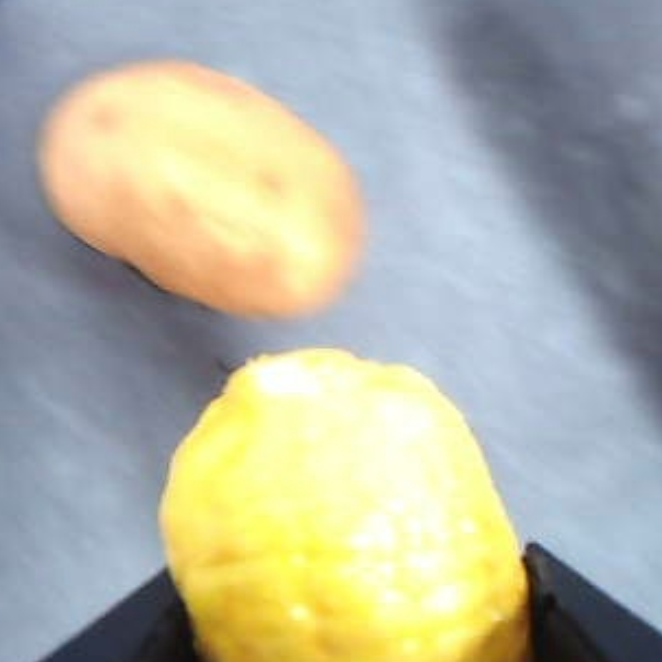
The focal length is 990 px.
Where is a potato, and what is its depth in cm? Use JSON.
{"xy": [178, 167], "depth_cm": 26.2}
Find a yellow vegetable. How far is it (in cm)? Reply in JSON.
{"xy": [347, 571], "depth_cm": 11.7}
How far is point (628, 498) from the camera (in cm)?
33.6
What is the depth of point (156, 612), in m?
0.133
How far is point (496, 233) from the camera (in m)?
0.353
